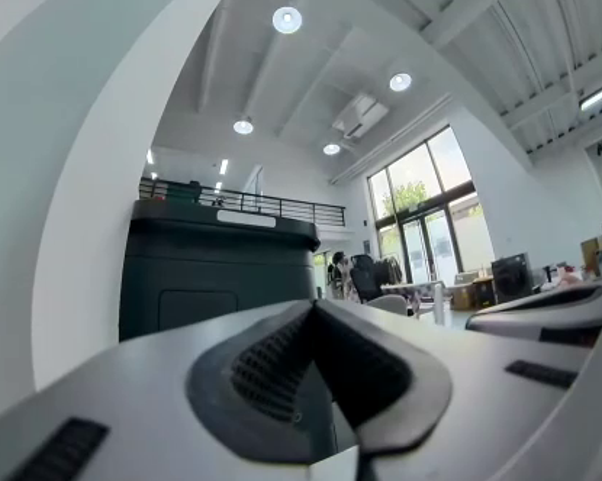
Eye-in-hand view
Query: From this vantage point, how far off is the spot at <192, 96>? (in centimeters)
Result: about 441.9 cm
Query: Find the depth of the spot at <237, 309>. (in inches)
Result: about 17.4 in
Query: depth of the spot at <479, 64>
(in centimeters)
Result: about 122.9 cm
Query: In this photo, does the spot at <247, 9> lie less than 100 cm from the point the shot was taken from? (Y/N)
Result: N
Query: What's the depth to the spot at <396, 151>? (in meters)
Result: about 5.115 m
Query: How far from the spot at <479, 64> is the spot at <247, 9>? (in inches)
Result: about 151.2 in
